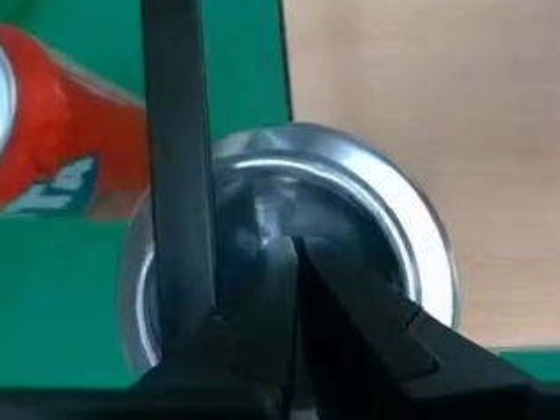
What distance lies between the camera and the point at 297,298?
0.276 feet

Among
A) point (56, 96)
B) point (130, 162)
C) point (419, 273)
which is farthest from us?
point (130, 162)

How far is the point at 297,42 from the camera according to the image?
9.12 inches

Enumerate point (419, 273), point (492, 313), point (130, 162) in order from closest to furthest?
point (419, 273) < point (492, 313) < point (130, 162)

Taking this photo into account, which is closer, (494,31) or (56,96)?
(56,96)

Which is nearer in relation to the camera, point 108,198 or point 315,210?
point 315,210

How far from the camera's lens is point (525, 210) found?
0.21 metres

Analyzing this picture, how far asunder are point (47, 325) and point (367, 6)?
21.4cm

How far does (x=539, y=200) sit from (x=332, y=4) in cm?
10.7

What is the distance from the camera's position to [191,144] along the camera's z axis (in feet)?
0.33

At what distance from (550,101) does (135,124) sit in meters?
0.16

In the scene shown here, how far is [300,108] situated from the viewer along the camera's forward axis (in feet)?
0.76

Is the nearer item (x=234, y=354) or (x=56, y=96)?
(x=234, y=354)

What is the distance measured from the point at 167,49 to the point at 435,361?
67mm

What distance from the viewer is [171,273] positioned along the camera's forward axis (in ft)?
0.32

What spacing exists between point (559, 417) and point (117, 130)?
0.681ft

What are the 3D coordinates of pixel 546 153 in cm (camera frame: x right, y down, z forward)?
(9.6, -2.1, 21.4)

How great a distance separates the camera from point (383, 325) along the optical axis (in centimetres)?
7.3

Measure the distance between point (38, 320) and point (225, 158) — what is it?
22.2 cm

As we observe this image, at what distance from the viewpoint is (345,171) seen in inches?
4.36

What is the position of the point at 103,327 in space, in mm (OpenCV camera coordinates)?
(-87, 57, 286)

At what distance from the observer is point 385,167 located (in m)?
0.11

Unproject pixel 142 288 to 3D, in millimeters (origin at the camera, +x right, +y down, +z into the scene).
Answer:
(-26, 15, 112)
